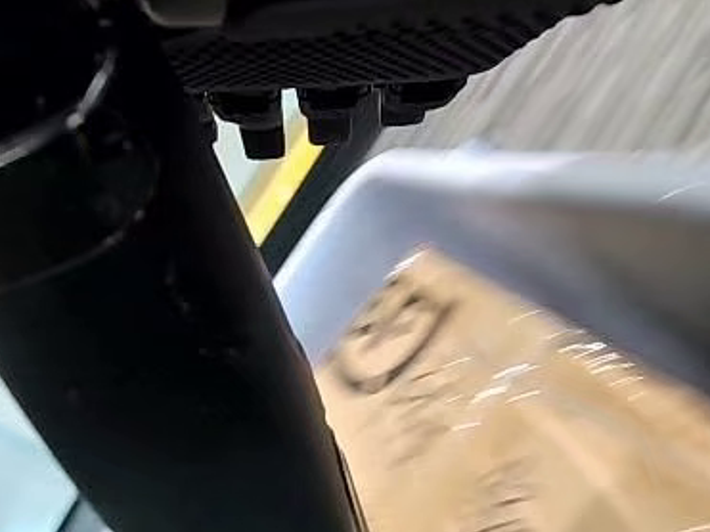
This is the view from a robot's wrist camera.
> Along the viewing direction, how far away is point column 452, row 314? Use centimeters.
About 24.6 centimeters
> What distance separates point column 27, row 155 from the camera? Use centimeters.
About 4.4 centimeters
> What's the depth to point column 289, row 339? Use centimeters.
About 6.6 centimeters
> For this image, determine the depth of point column 265, row 297. Use centimeters.
About 6.1 centimeters
> Could you work out the distance between point column 289, row 339 and point column 221, row 351? Use centimeters.
About 1.1 centimeters
> Farther one, point column 221, row 351 or point column 395, row 389?
Point column 395, row 389
> In this picture, how far from the camera is point column 253, row 462? Use centimeters.
About 6.3 centimeters
